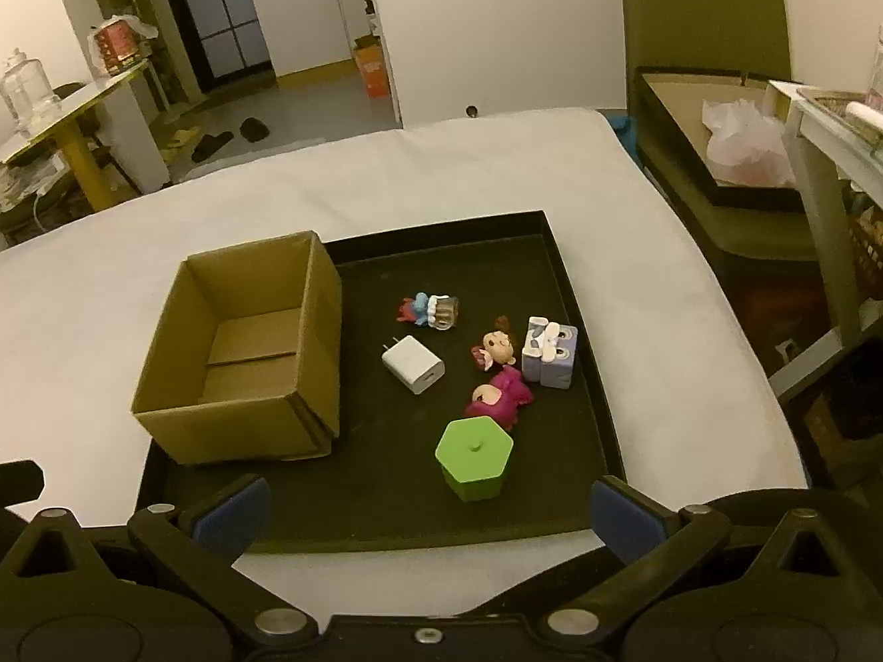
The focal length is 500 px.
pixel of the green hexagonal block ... (474, 459)
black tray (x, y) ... (514, 275)
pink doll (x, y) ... (496, 405)
